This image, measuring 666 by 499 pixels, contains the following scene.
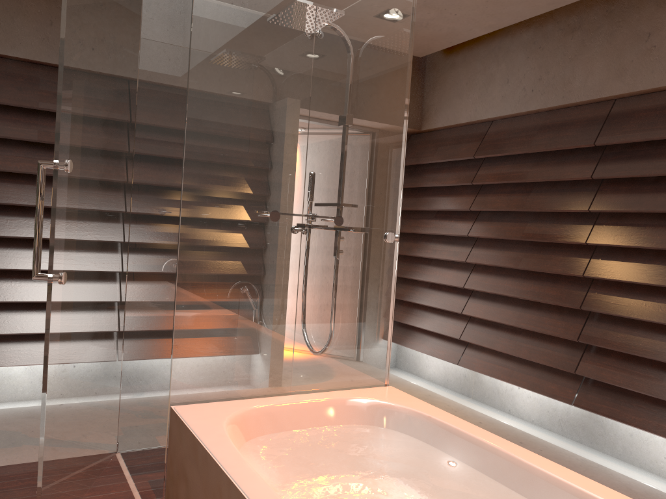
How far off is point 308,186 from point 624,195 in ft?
6.54

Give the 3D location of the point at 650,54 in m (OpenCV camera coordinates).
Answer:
(1.72, -1.06, 3.12)

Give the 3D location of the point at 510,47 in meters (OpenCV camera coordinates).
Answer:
(1.23, -1.40, 4.00)

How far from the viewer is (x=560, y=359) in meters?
3.47

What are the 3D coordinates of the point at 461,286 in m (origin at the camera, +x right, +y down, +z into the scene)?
(0.94, 0.27, 4.22)

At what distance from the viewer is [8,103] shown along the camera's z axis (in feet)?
10.8

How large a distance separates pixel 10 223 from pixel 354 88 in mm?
2323

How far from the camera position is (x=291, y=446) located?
6.13 ft

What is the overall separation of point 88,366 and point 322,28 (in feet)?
5.13

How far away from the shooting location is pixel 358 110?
223 centimetres

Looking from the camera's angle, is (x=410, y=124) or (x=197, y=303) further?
(x=410, y=124)

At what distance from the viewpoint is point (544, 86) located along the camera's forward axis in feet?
12.2

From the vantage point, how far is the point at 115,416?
2.65 metres

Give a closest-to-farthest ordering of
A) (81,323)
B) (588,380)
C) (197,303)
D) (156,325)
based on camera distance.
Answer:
(197,303) < (81,323) < (156,325) < (588,380)

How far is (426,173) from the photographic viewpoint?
15.5ft

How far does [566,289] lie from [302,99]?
86.8 inches

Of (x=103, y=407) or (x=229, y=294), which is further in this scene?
(x=103, y=407)

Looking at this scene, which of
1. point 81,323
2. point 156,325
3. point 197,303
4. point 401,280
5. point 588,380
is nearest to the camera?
point 197,303

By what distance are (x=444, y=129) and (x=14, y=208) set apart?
3.16 m

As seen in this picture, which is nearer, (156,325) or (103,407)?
(103,407)

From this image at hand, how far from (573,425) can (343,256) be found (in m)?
2.22

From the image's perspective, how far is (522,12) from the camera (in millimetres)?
3448

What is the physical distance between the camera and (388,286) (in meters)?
2.35
